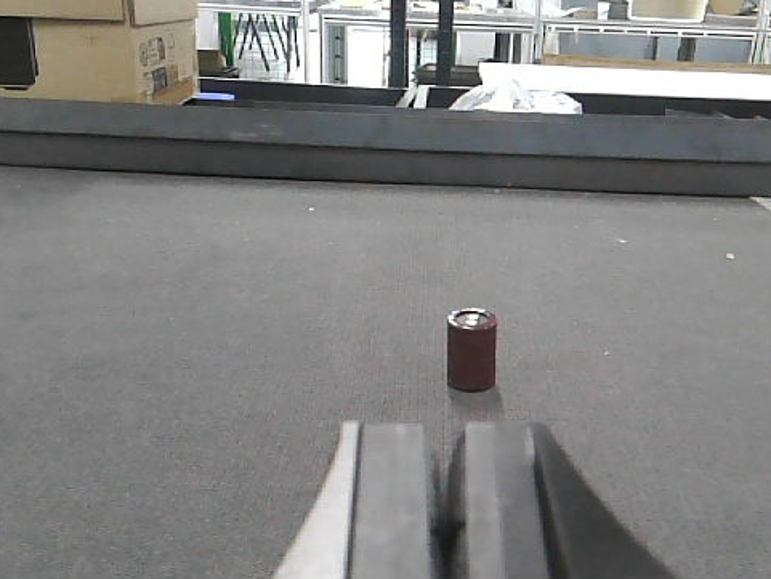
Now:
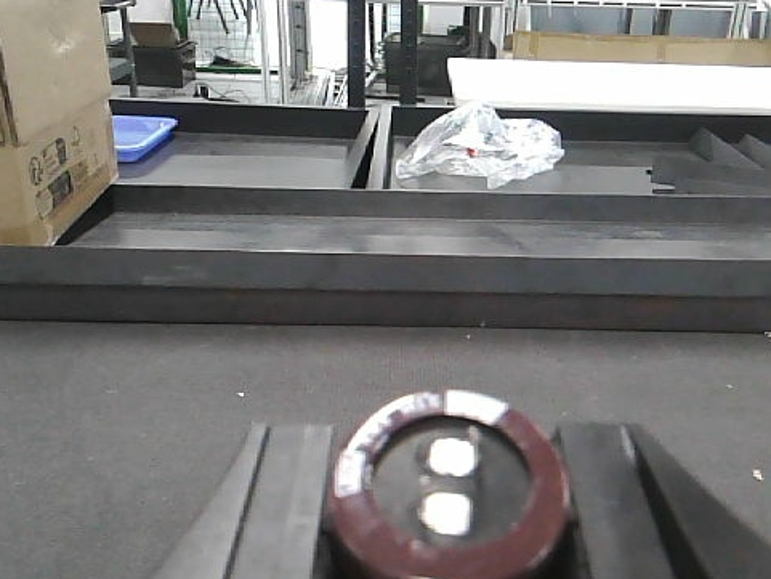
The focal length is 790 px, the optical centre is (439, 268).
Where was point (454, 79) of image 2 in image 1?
[484, 77]
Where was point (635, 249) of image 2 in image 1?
hidden
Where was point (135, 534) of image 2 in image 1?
[237, 264]
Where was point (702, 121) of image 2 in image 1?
[715, 103]
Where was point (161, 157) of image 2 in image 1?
hidden
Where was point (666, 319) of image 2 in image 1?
[664, 182]
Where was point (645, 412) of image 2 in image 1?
[641, 229]
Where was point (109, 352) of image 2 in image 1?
[203, 188]
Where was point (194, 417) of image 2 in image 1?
[275, 218]
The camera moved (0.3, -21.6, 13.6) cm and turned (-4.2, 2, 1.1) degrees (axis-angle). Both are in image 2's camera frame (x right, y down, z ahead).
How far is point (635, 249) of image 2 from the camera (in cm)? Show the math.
Match in image 1: hidden, so can't triangulate
Depth ≈ 93.2 cm
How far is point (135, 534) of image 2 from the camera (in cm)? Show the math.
Match in image 1: (237, 264)
Lens distortion: small
Corrected for the turn = (237, 264) rotated by (4.2, -2, -1.1) degrees = (206, 210)
Parallax in y = 210 − 534 = -324 px
Pixels from centre = 210 − 268 = -58 px
Depth = (focal length × move down − pixels from centre × move ahead) / parallax = (790 × (-21.6) − (-58) × 13.6) / (-324) = (-17064 − (-788.8)) / (-324) = -16275.2 / (-324) = 50.2 cm
